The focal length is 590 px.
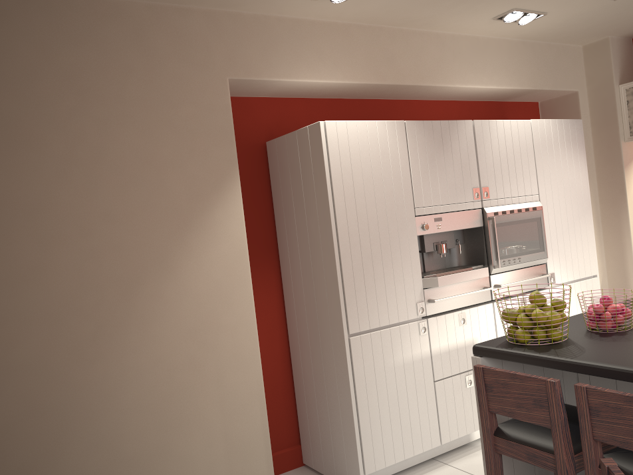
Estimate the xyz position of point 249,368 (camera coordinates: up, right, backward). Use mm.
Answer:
(-774, -396, -3505)

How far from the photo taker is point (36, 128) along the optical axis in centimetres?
295

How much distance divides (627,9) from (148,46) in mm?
3535

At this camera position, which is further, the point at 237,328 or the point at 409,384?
the point at 409,384

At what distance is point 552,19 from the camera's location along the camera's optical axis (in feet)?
14.6

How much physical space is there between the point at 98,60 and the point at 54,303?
1.29 metres

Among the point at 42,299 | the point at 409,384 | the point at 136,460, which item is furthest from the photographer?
the point at 409,384

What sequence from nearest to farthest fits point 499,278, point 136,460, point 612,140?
1. point 136,460
2. point 499,278
3. point 612,140

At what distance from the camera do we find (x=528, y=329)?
2722 mm

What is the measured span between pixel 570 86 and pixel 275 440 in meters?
3.92

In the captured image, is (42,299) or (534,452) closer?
(534,452)

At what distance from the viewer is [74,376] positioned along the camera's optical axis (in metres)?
3.00

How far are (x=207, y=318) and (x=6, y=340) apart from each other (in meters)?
1.02

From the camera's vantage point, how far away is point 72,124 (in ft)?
9.96

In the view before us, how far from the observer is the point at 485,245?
4168 millimetres

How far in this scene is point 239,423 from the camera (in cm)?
346

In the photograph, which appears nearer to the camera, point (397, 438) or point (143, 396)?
point (143, 396)

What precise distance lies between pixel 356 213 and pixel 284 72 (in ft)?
3.31

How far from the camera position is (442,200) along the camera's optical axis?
396 centimetres

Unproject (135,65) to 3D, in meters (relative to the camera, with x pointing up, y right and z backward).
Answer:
(0.94, -0.99, -3.22)

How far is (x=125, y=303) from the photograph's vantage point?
3143 millimetres

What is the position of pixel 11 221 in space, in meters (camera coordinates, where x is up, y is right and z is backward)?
(0.08, -1.48, -2.87)

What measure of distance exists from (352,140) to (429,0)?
3.47 ft
